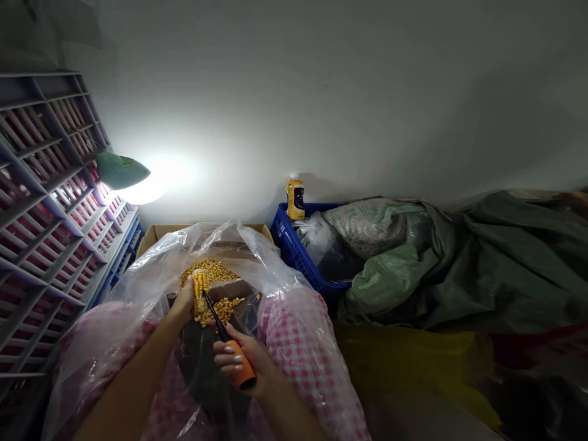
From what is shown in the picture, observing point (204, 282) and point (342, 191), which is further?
point (342, 191)

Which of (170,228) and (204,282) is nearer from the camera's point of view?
(204,282)

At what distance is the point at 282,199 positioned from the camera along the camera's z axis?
801 millimetres

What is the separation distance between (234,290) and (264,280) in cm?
18.7

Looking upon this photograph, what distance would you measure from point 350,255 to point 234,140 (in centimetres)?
67.6

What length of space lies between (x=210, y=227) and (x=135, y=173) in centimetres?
32.6

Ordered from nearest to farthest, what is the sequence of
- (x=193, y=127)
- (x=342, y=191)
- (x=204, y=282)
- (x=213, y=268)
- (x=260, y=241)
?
(x=204, y=282) → (x=260, y=241) → (x=193, y=127) → (x=213, y=268) → (x=342, y=191)

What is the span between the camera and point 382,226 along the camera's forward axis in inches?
24.70

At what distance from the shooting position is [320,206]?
869mm

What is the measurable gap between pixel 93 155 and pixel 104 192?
0.371 feet

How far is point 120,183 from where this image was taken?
32.9 cm

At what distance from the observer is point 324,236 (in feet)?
2.266

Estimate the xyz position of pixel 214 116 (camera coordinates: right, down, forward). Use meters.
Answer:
(-0.259, -0.451, 0.588)

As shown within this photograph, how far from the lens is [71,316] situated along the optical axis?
26.1 cm

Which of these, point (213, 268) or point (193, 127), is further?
point (213, 268)

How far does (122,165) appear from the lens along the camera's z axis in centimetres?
32.3

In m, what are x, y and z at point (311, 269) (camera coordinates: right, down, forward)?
(0.044, 0.183, 0.557)

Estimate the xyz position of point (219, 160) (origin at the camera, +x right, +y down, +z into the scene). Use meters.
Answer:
(-0.265, -0.282, 0.644)

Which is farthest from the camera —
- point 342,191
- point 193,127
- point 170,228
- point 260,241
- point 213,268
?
point 342,191

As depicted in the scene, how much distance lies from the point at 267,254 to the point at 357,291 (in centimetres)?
25.0

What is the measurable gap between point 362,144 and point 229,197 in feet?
1.854

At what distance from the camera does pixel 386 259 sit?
545 mm

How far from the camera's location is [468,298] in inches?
18.66
